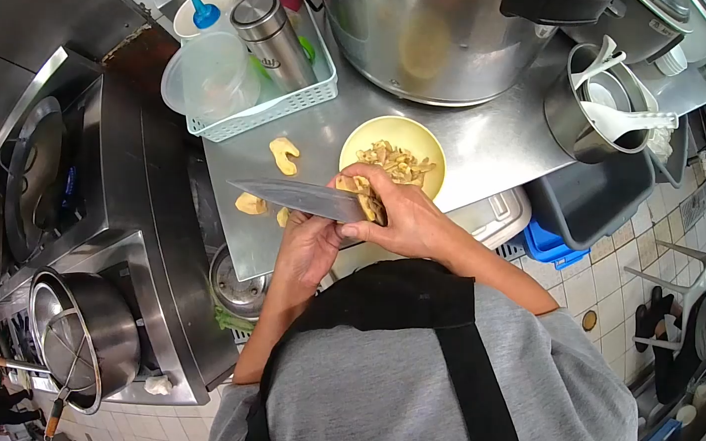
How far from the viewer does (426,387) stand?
0.636 ft

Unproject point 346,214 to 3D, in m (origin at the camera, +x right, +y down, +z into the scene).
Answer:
(-0.006, -0.006, 0.321)

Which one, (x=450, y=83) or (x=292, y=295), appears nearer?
(x=292, y=295)

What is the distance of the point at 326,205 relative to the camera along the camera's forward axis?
1.008 feet

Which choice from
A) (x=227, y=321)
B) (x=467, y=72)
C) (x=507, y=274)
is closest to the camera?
(x=507, y=274)

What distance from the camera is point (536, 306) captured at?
0.309 meters

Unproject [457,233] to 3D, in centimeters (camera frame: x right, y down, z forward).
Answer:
(11.8, 1.4, 32.9)

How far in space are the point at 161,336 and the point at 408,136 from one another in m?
0.652

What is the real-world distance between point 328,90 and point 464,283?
0.356 m

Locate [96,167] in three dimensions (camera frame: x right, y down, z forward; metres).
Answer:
(-0.541, -0.116, 0.472)

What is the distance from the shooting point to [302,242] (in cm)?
33.1

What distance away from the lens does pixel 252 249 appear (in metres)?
0.501

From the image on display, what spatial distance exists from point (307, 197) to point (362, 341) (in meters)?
0.147

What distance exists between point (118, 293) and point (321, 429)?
2.067 feet

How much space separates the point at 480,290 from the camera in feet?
0.828

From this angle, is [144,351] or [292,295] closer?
[292,295]

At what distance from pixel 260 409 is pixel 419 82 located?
1.610 feet

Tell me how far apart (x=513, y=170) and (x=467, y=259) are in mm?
233

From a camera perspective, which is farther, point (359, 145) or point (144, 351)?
point (144, 351)

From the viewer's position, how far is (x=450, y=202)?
0.479 metres

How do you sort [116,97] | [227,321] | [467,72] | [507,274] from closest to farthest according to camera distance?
[507,274]
[467,72]
[116,97]
[227,321]

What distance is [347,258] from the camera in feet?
2.116

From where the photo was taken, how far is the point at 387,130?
0.469 m
